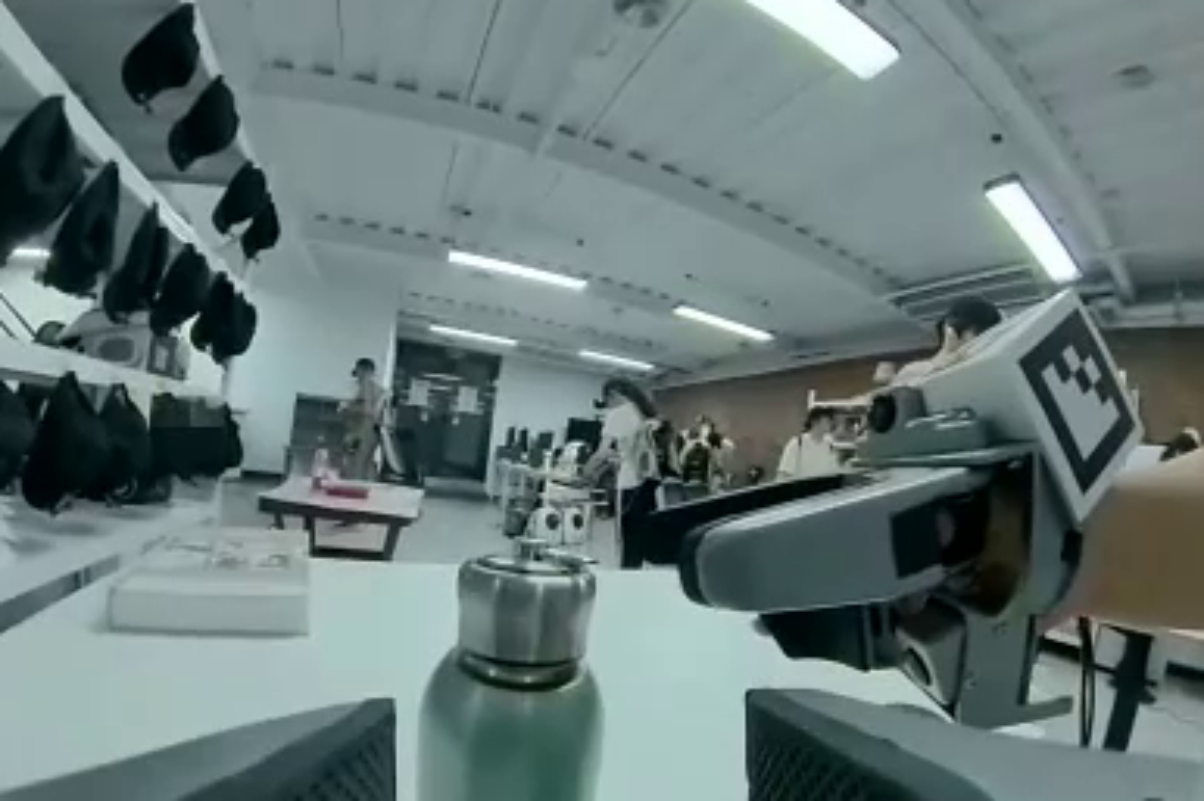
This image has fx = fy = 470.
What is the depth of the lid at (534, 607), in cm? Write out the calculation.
Real size ≈ 4.4 cm
Endpoints: (460, 607), (591, 607)
Size in pixels = 591 - 460 = 131 px
Depth = focal length × real size / size in pixels = 470 × 4.4 / 131 = 15.8 cm
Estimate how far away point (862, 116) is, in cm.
185.9
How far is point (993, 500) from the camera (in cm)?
12.5
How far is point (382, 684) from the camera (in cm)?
31.7
